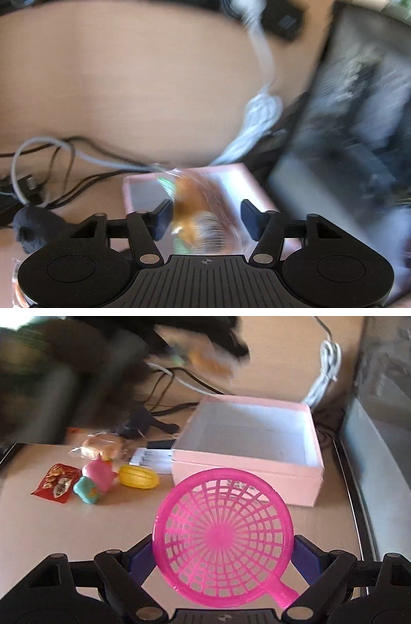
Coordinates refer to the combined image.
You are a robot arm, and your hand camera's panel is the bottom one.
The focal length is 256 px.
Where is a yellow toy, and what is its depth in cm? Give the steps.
Position in the image: (139, 476)
Endpoints: (137, 488), (140, 466)
Apparent size = √((140 − 137)² + (488 − 466)²) = 22 px
True size ≈ 3.2 cm
Depth = focal length × true size / apparent size = 256 × 3.2 / 22 = 37.2 cm
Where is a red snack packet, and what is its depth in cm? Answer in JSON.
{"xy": [56, 481], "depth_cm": 33.4}
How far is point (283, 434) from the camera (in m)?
0.457
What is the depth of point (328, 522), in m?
0.316
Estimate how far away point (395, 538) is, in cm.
19.1
